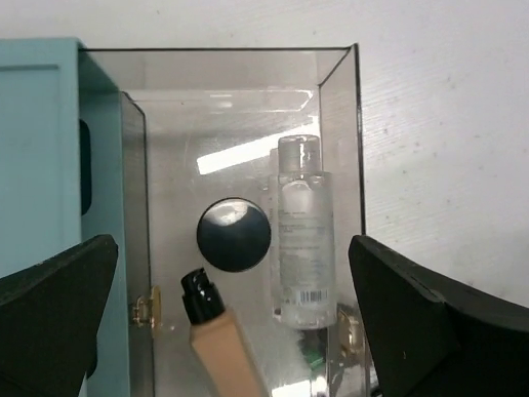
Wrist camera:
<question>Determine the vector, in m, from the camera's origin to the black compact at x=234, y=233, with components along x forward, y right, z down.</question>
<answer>[0.242, -0.012, 0.020]</answer>
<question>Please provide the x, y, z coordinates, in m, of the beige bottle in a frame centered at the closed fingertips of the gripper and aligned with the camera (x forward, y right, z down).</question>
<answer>[0.091, -0.003, 0.099]</answer>
